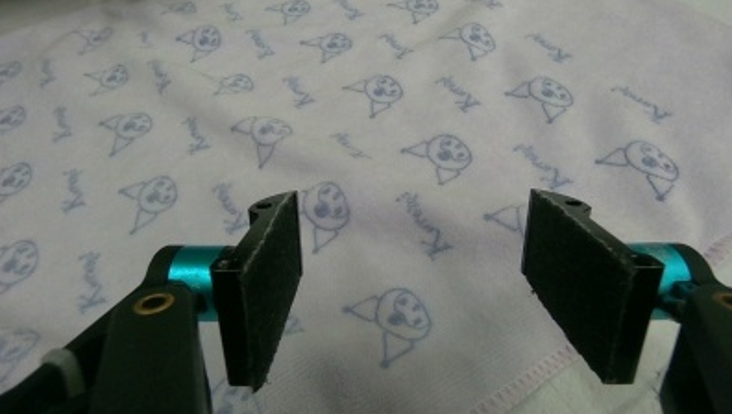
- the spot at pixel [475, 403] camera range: 11.8 cm.
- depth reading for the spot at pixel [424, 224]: 15.3 cm.
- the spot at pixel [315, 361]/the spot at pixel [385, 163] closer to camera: The spot at pixel [315, 361].
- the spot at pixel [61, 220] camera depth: 17.5 cm.
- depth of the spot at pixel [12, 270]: 16.3 cm.
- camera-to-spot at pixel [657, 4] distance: 21.7 cm.
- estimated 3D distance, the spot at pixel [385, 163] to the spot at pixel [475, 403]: 9.7 cm.
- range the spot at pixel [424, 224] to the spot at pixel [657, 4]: 19.3 cm.
